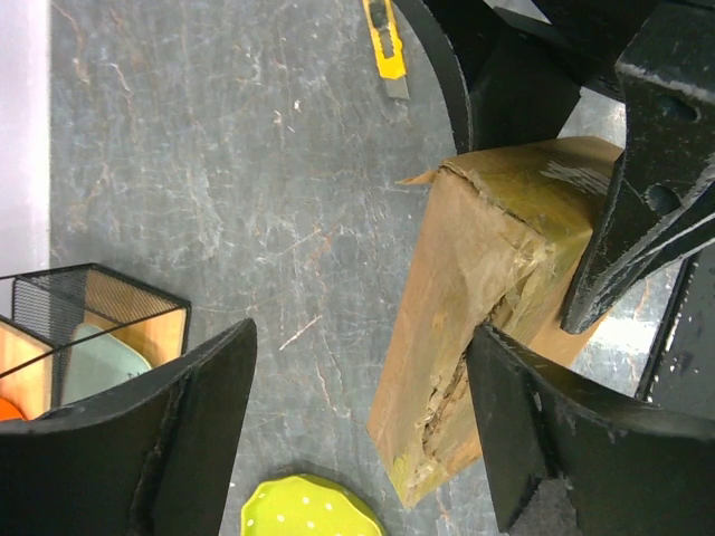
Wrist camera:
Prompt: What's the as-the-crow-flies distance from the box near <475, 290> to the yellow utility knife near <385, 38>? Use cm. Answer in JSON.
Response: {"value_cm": 31.9}

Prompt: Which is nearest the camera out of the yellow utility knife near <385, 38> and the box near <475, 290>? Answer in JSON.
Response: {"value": "box"}

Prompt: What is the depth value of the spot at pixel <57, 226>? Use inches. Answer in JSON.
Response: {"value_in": 22.6}

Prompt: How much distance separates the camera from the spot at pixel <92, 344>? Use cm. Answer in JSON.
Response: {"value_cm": 53.2}

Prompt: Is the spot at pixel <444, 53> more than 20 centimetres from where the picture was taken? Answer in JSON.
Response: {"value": false}

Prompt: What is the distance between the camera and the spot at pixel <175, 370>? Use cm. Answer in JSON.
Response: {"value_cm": 9.7}

